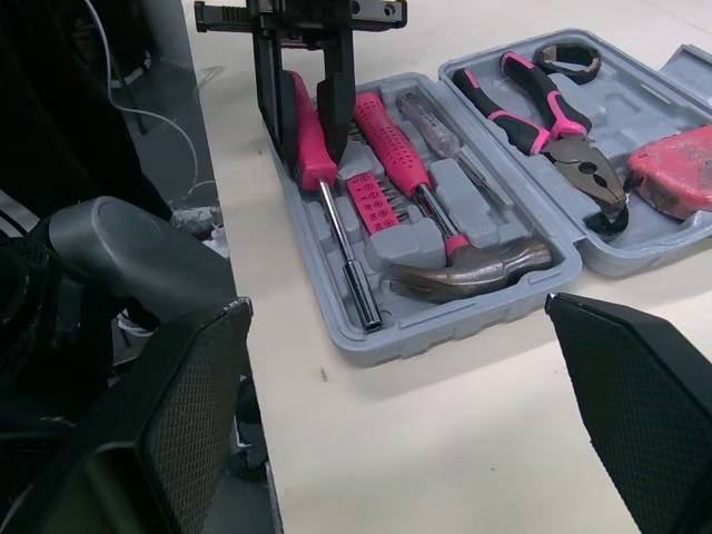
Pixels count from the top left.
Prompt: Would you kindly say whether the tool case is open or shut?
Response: It is open

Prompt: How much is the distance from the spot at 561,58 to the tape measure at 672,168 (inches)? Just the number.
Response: 5.6

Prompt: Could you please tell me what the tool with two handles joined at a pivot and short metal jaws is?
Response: It is a pair of pliers.

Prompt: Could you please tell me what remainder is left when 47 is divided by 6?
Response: The remainder is 5, because 6 times 7 is 42 and 47 minus 42 is 5.

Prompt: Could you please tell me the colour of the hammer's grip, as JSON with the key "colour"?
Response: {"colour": "pink"}

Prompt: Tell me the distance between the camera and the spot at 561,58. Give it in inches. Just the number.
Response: 12.7

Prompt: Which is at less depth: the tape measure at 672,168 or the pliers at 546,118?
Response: tape measure

